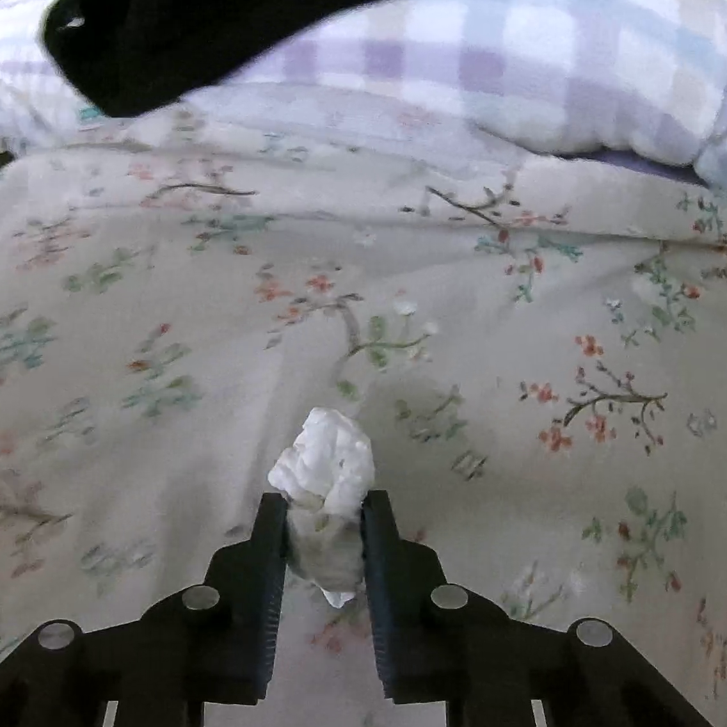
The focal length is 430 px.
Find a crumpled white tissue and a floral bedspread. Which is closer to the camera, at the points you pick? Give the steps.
Crumpled white tissue: at (326, 460), depth ≈ 10.7 cm
Floral bedspread: at (134, 364), depth ≈ 14.2 cm
Comparison: 10.7 < 14.2
Closer to the camera: crumpled white tissue
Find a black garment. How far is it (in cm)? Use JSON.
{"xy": [210, 18], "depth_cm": 14.0}
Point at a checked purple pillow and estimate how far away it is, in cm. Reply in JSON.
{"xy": [550, 57], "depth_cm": 9.8}
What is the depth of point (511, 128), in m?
0.119
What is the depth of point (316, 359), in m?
0.135
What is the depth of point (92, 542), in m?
0.109
